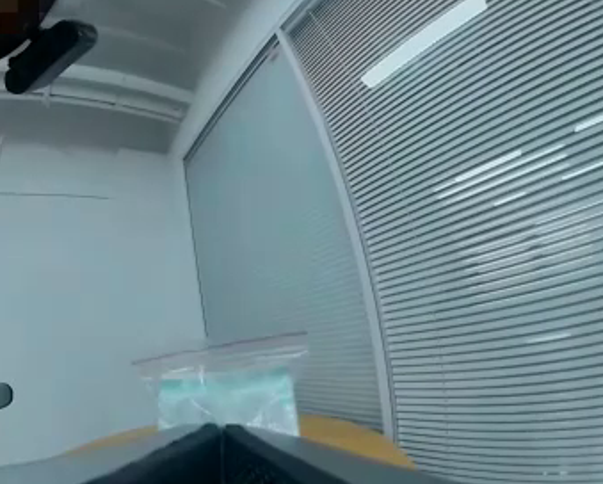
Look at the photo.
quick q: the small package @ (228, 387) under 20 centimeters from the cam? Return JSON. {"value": true}
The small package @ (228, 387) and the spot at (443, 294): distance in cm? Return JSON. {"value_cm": 73.2}
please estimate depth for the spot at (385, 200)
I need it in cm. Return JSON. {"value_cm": 84.9}
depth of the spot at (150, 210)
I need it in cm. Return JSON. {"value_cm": 177.2}
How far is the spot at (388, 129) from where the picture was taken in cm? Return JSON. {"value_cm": 85.7}
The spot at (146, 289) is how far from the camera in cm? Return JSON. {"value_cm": 152.2}
